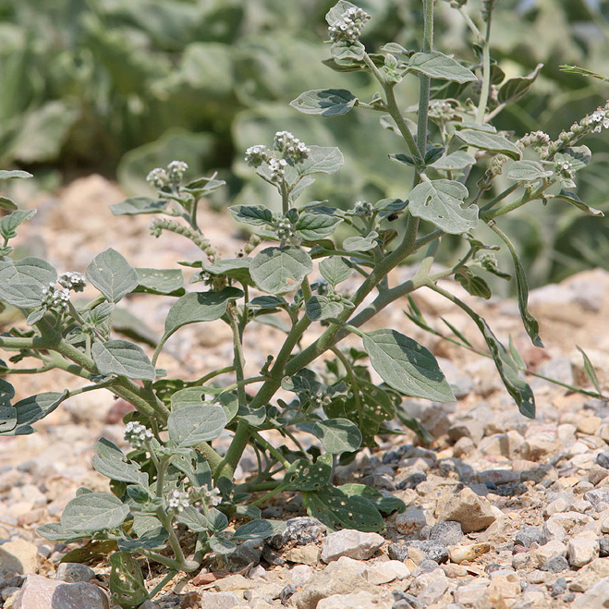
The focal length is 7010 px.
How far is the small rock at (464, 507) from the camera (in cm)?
262.4
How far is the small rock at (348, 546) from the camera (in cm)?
260.9
